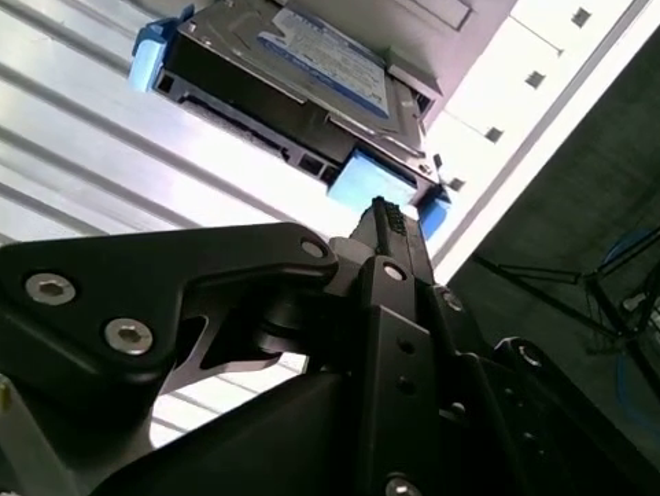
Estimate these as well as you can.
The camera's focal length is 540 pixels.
Could you estimate how far the black linkage at (188,302) is from the camera? Answer: 3.6 inches
Distance from camera: which is greater, the white-and-blue label at (325,54) or pixel (627,334)? Answer: pixel (627,334)
In this picture, how far from the camera is pixel (257,171)? Answer: 14.2 inches
